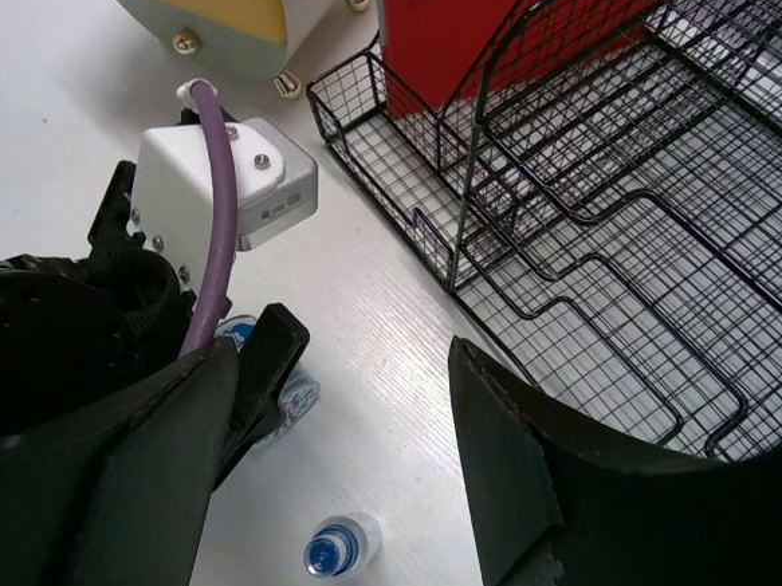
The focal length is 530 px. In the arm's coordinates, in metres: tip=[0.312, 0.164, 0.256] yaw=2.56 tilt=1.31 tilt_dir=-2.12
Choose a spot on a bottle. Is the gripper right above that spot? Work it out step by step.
Bottle: at (344, 545)
Going straight down, the gripper lands at: (393, 457)
Error right in the picture ≈ -0.018 m
Error up in the picture ≈ -0.054 m
Picture right, in the arm's axes = (cos(yaw), sin(yaw)) = (cos(2.56), sin(2.56)) = (-0.836, 0.549)
Picture up, in the arm's axes = (-sin(yaw), cos(yaw)) = (-0.549, -0.836)
Move = error right × picture right + error up × picture up = -0.018 × (-0.836, 0.549) + (-0.054) × (-0.549, -0.836) = (0.045, 0.035) m
New position = tip + move = (0.312, 0.164) + (0.045, 0.035) = (0.357, 0.199) m
Distance to move = √(0.045² + 0.035²) = 0.057 m
Lined up (within 0.02 m)? 0.057 ≥ 0.02, so no
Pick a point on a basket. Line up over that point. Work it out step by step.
Basket: at (597, 204)
Going straight down, the gripper lands at: (393, 457)
Error right in the picture ≈ 0.167 m
Error up in the picture ≈ 0.191 m
Picture right, in the arm's axes = (cos(yaw), sin(yaw)) = (cos(2.56), sin(2.56)) = (-0.836, 0.549)
Picture up, in the arm's axes = (-sin(yaw), cos(yaw)) = (-0.549, -0.836)
Move = error right × picture right + error up × picture up = 0.167 × (-0.836, 0.549) + 0.191 × (-0.549, -0.836) = (-0.244, -0.068) m
New position = tip + move = (0.312, 0.164) + (-0.244, -0.068) = (0.068, 0.096) m
Distance to move = √((-0.244)² + (-0.068)²) = 0.253 m
Lined up before the move (within 0.02 m)? 0.253 ≥ 0.02, so no
